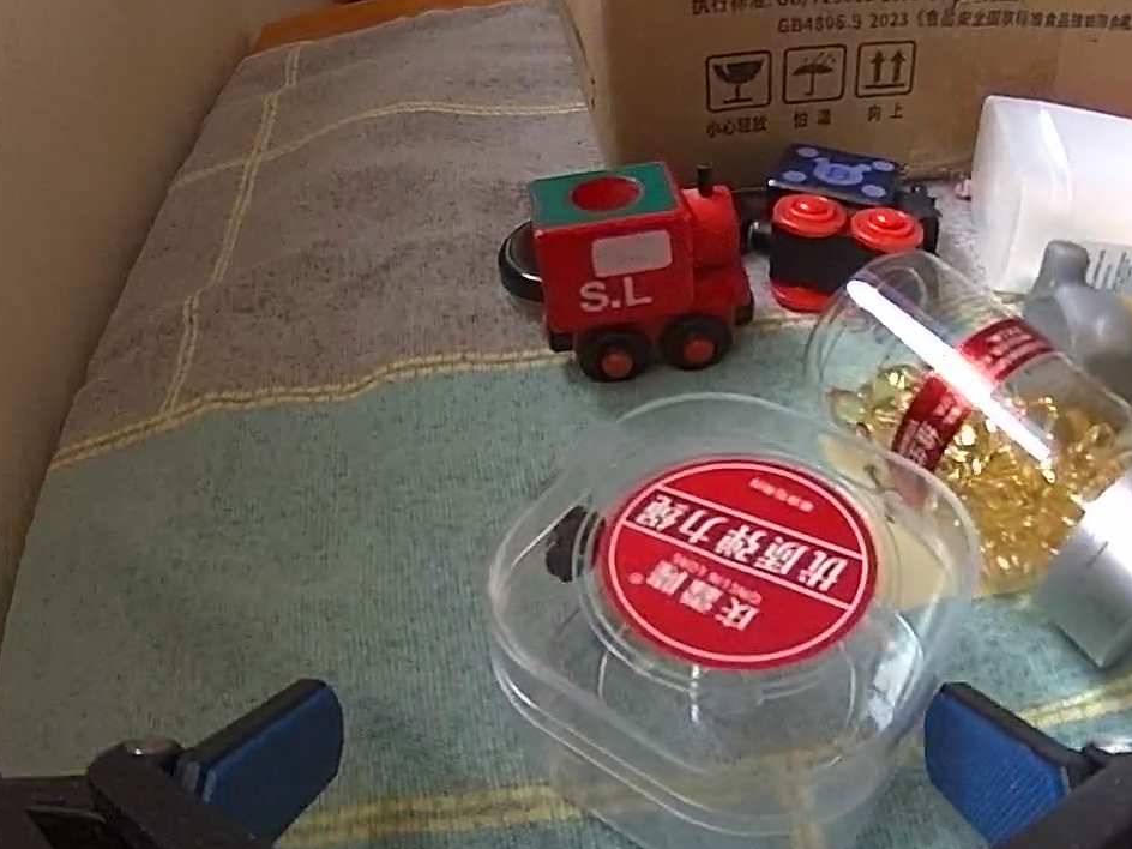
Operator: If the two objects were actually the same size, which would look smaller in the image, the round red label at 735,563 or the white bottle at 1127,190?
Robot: the white bottle
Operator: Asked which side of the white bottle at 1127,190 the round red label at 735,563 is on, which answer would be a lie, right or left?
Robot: right
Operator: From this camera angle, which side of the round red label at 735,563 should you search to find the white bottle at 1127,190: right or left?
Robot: right
